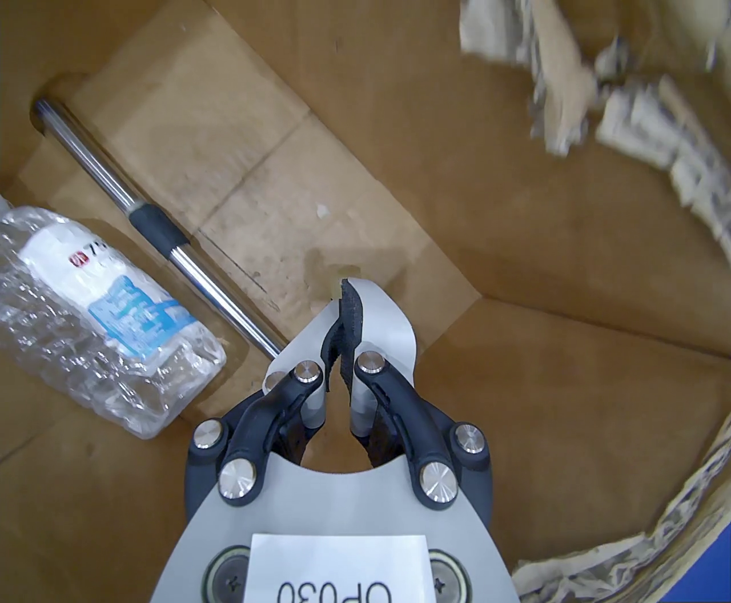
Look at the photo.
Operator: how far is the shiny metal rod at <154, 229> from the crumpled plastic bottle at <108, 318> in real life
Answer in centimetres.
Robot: That's roughly 6.0 cm.
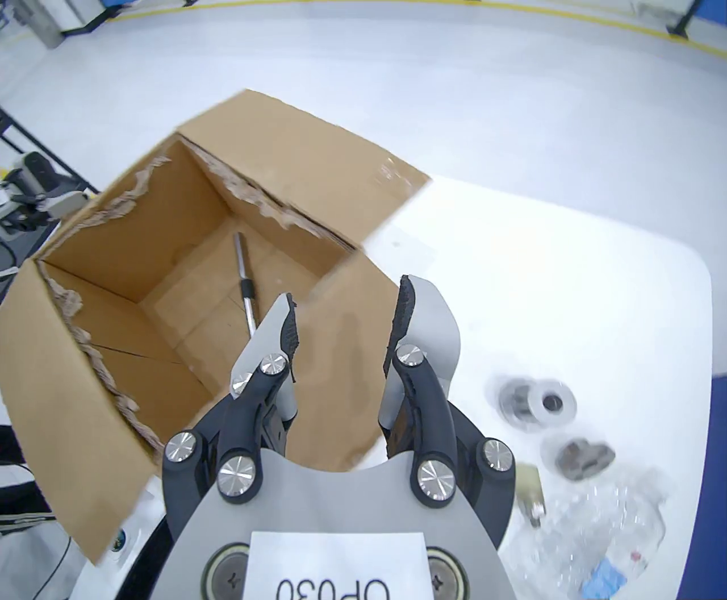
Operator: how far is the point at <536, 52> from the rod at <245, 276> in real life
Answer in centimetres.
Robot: That's roughly 221.4 cm.
